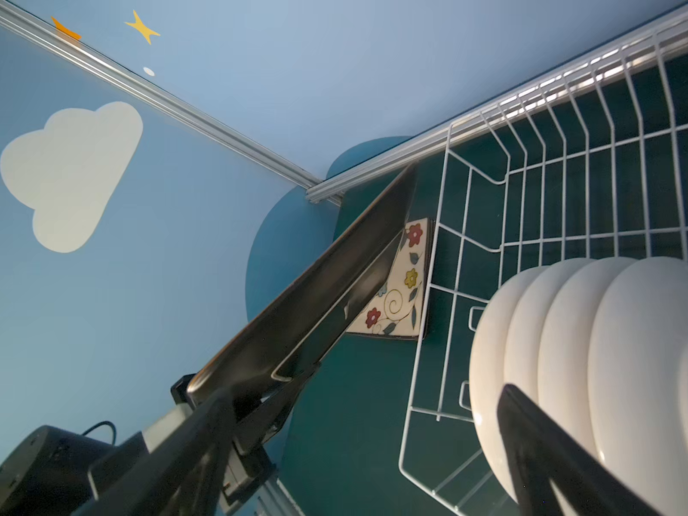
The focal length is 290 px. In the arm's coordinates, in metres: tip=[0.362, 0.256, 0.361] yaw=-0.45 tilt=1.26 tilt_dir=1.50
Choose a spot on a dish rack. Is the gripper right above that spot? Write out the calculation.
Dish rack: pixel (613, 160)
Spot straight below the gripper: (625, 432)
Offset right in the picture ≈ 0.108 m (measured in the arm's xy plane; from this camera angle, the point appears left of the landing spot)
Offset up in the picture ≈ 0.260 m
Picture right, in the arm's axes = (cos(yaw), sin(yaw)) = (cos(-0.45), sin(-0.45)) = (0.900, -0.435)
Picture up, in the arm's axes = (-sin(yaw), cos(yaw)) = (0.435, 0.900)
Move = offset right × picture right + offset up × picture up = 0.108 × (0.900, -0.435) + 0.260 × (0.435, 0.900) = (0.210, 0.187) m
Target = tip + move = (0.362, 0.256) + (0.210, 0.187) = (0.572, 0.443) m
Length of the move = √(0.210² + 0.187²) = 0.281 m
Lined up (within 0.02 m)? 0.281 ≥ 0.02, so no
